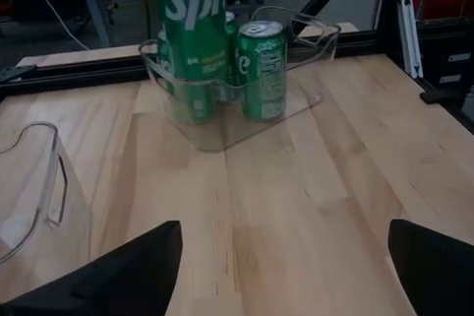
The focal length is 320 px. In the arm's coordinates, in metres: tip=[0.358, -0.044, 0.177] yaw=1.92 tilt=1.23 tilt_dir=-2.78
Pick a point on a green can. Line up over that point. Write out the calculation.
Green can: pixel (263, 44)
Spot straight below the gripper: below the picture
Offset right in the picture ≈ -0.001 m
Offset up in the picture ≈ 0.322 m
Picture right, in the arm's axes = (cos(yaw), sin(yaw)) = (cos(1.92), sin(1.92)) = (-0.342, 0.940)
Picture up, in the arm's axes = (-sin(yaw), cos(yaw)) = (-0.940, -0.342)
Move = offset right · picture right + offset up · picture up = -0.001 · (-0.342, 0.940) + 0.322 · (-0.940, -0.342) = (-0.302, -0.111) m
Target = tip + move = (0.358, -0.044) + (-0.302, -0.111) = (0.056, -0.155) m
Length of the move = √((-0.302)² + (-0.111)²) = 0.322 m
Lined up to begin with (within 0.02 m)? 0.322 ≥ 0.02, so no
